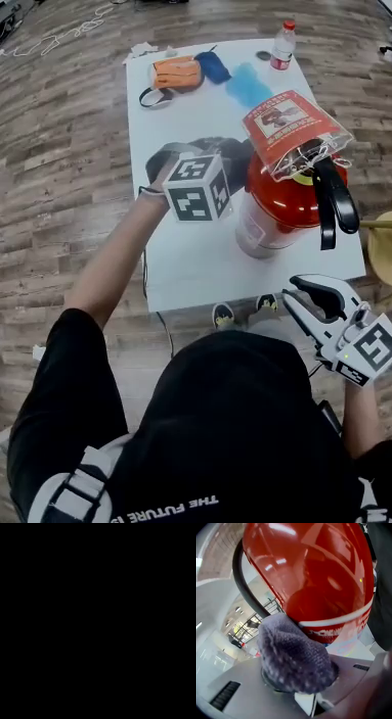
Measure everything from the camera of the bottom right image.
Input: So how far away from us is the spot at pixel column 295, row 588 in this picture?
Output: Maybe 4.9 cm.
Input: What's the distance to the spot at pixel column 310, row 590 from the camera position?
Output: The depth is 4.6 cm.
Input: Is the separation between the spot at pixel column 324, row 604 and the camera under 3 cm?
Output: no
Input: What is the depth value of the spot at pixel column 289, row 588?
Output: 5.1 cm from the camera.
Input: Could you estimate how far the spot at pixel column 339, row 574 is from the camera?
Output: About 2.9 cm from the camera.
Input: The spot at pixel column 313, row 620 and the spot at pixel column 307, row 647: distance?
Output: I'd say 2.9 cm.
